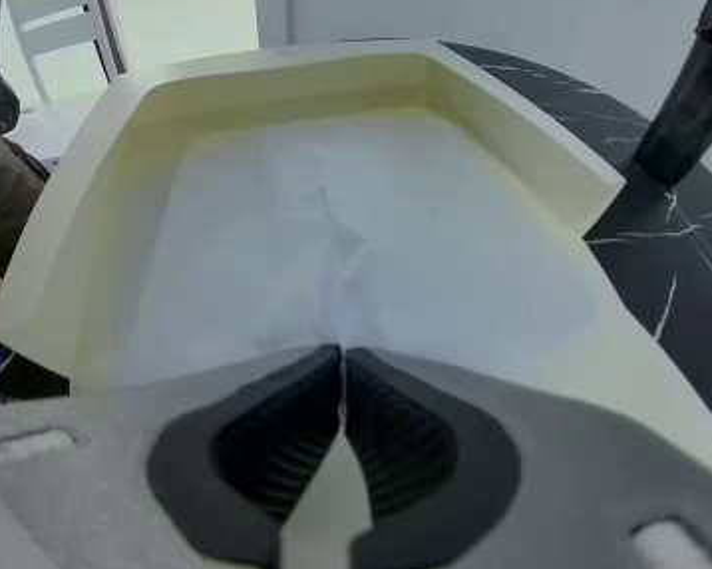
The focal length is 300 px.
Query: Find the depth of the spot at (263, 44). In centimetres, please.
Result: 82.9 centimetres
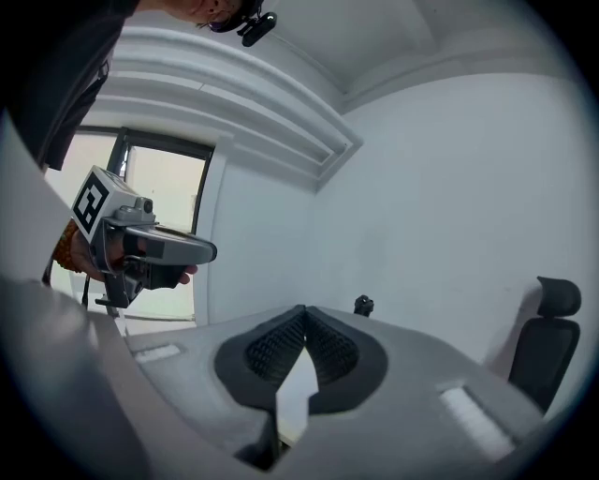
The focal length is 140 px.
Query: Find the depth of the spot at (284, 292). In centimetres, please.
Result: 142.1 centimetres
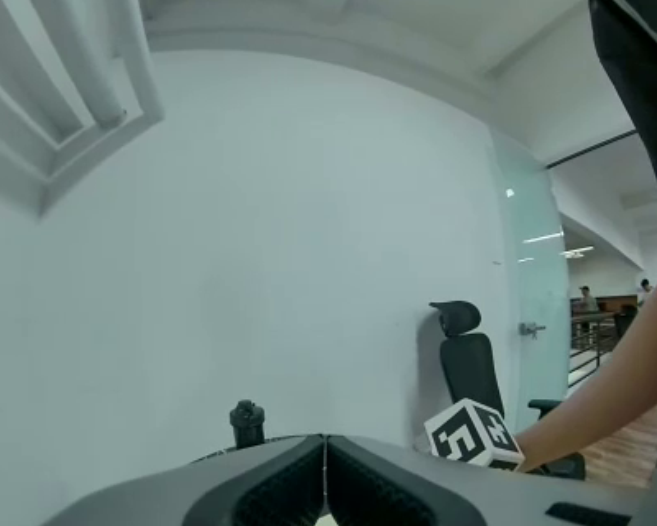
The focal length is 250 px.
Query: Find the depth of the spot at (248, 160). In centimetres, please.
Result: 106.3 centimetres
